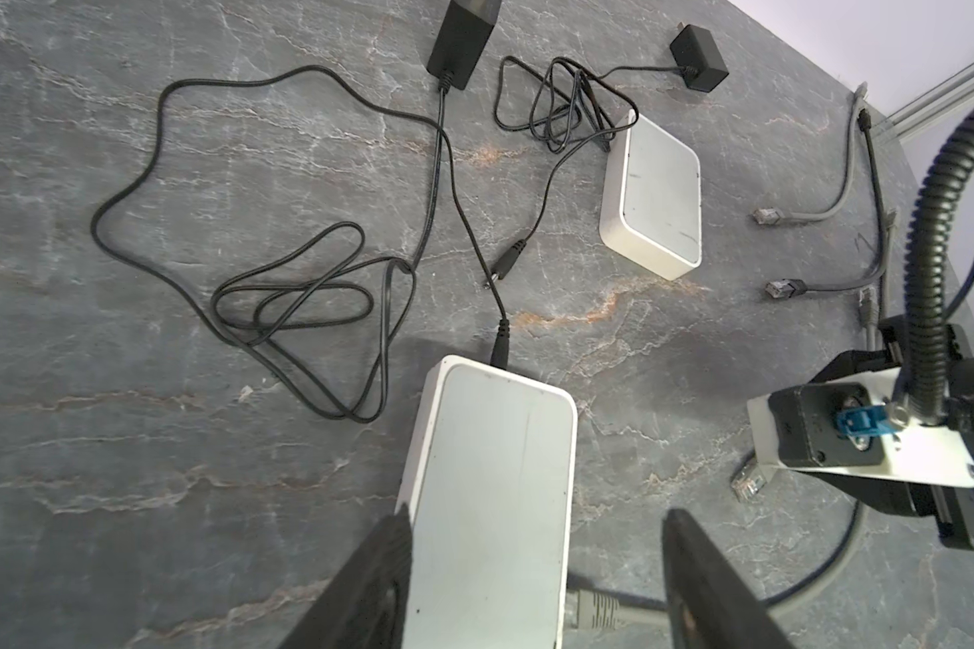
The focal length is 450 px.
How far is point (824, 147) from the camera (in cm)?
53.8
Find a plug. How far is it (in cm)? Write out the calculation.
Position in the image: (471, 16)
Endpoints: (446, 13), (492, 30)
Span in pixels = sqrt((492 - 446)^2 + (30 - 13)^2) = 49 px
Physical span ≈ 2.6 cm
Depth = focal length * physical span / span in pixels = 450 * 2.6 / 49 = 23.9 cm
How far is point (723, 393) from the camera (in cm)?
29.8
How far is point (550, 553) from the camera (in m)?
0.18
